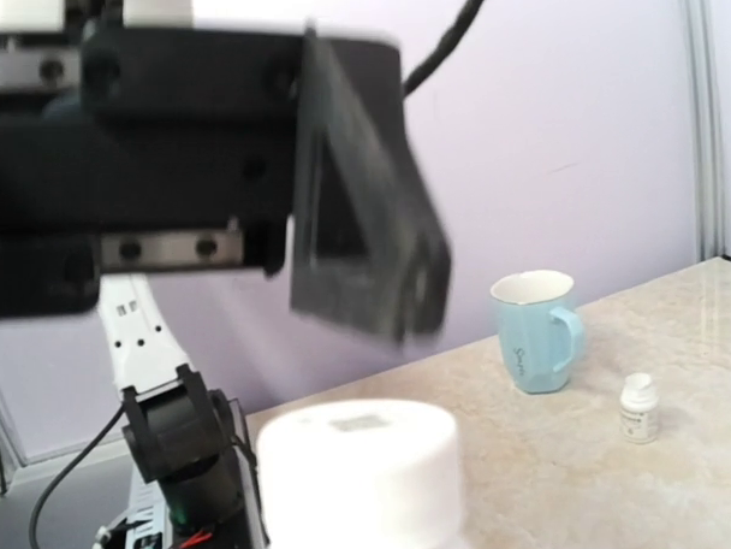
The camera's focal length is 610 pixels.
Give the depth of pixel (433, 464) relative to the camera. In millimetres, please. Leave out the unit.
66

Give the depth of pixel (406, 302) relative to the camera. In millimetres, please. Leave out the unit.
87

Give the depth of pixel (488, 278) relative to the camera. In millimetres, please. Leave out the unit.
796

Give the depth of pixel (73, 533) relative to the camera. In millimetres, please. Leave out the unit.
542

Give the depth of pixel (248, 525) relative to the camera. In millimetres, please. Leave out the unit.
508

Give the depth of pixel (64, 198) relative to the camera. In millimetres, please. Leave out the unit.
131

